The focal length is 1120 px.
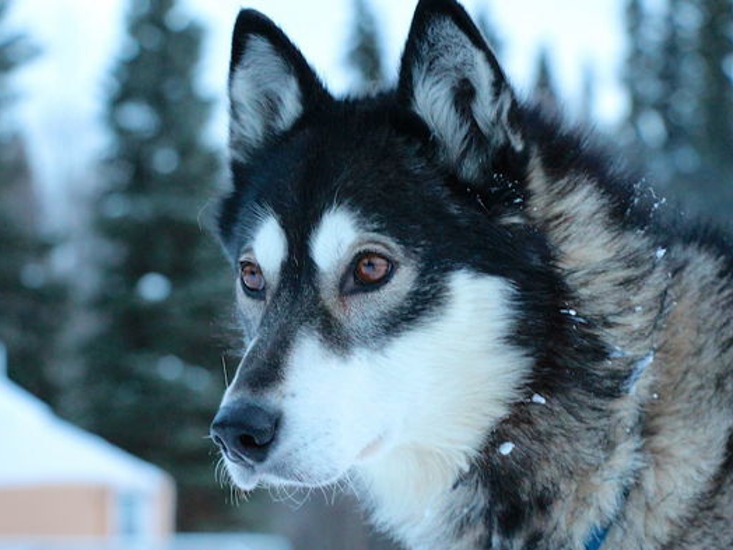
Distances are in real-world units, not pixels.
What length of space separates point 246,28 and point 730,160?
28820mm

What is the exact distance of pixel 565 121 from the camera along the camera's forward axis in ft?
12.0

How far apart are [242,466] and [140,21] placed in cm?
2548

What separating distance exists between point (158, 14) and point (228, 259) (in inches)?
960

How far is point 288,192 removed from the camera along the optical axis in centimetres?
351

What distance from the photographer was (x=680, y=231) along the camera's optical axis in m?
3.55

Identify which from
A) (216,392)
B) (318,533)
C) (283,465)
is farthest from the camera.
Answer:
(216,392)

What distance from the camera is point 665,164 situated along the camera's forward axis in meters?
30.5

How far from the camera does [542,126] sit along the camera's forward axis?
3.52 meters

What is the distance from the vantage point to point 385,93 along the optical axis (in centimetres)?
376

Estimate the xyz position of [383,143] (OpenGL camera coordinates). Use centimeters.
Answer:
(5, 41, -350)

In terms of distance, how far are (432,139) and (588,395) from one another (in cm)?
91

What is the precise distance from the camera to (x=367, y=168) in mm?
3438

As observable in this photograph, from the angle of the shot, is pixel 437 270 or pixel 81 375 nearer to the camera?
pixel 437 270

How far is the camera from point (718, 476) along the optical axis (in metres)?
3.04

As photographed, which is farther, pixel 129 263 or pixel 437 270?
pixel 129 263

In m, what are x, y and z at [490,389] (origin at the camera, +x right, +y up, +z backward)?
(0.35, -0.32, -3.19)

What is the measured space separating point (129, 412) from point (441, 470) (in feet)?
79.2

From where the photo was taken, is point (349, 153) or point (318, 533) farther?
point (318, 533)

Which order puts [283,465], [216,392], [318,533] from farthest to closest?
[216,392]
[318,533]
[283,465]

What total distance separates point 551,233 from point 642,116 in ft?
103

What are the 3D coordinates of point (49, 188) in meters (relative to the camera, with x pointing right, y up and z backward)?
(-13.03, 3.57, -45.74)

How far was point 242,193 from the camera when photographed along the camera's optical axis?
3931mm
